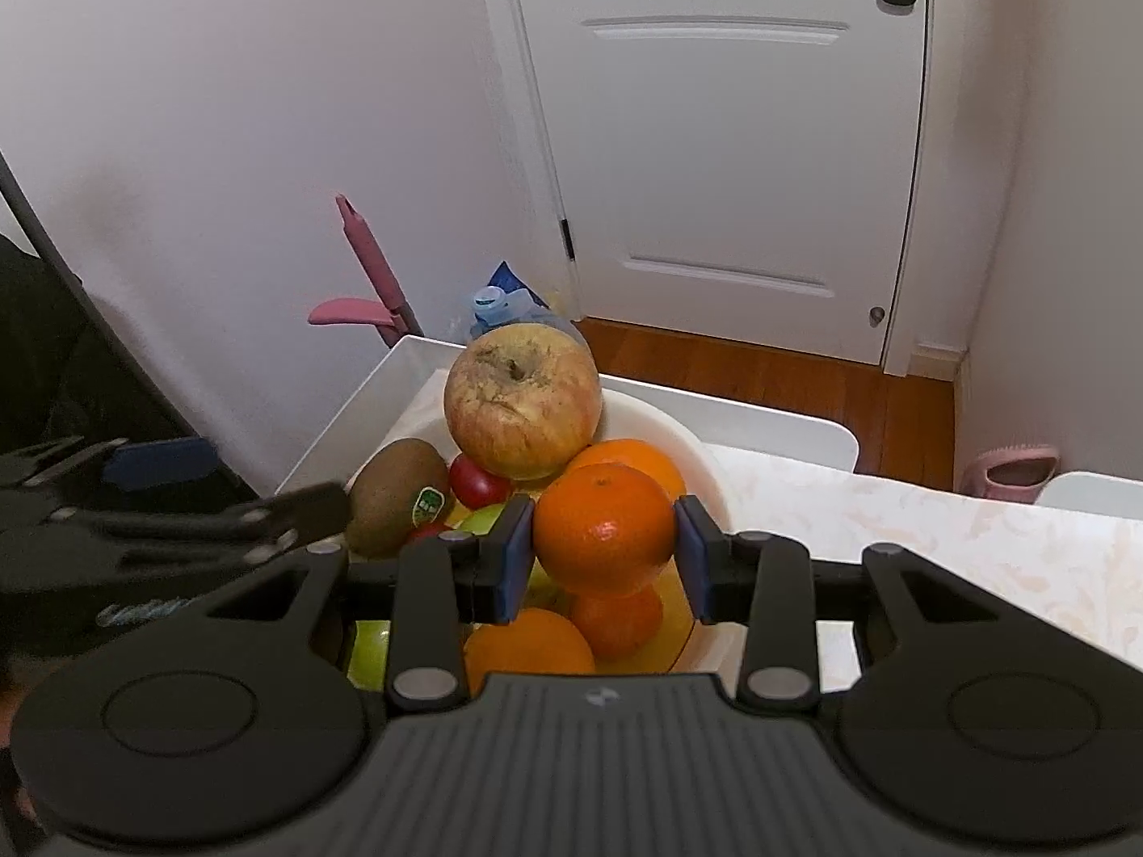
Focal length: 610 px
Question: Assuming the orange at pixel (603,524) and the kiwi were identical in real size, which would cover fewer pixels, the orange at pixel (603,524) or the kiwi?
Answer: the kiwi

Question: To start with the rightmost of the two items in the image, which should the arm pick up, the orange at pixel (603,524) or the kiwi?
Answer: the orange

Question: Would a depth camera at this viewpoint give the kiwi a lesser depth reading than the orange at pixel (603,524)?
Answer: no

